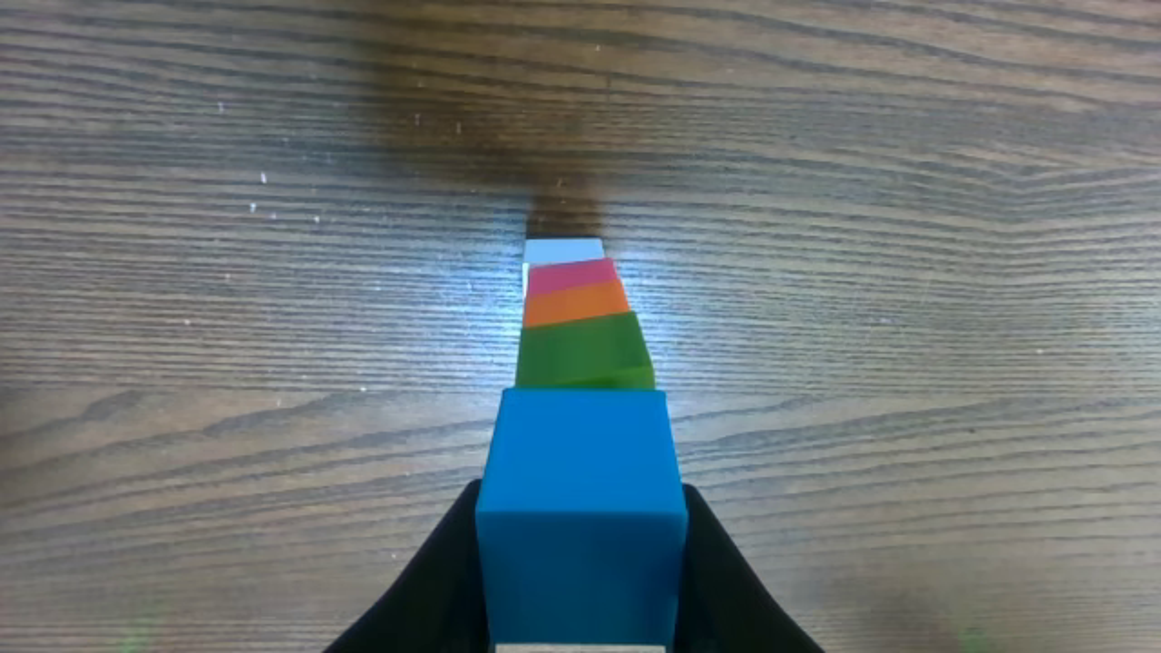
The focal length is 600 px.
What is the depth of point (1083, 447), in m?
0.251
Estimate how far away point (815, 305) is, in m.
0.218
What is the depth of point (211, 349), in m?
0.213
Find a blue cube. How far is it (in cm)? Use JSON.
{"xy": [583, 517], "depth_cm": 7.8}
